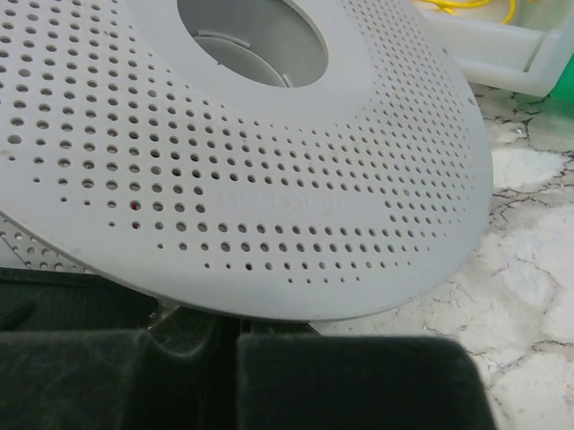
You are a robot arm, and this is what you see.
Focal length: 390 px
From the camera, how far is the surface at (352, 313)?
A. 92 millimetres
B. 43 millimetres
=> A
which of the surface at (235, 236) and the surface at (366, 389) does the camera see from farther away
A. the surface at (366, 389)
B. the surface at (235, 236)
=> B
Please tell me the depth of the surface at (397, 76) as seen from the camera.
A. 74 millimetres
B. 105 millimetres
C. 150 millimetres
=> C
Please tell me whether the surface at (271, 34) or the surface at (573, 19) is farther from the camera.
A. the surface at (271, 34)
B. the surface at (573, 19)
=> B
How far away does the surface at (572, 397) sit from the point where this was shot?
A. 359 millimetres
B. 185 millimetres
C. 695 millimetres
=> B
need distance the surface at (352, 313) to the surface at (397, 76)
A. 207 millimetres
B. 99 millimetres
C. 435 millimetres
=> B
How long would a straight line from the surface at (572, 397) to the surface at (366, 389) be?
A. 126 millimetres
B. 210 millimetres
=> B
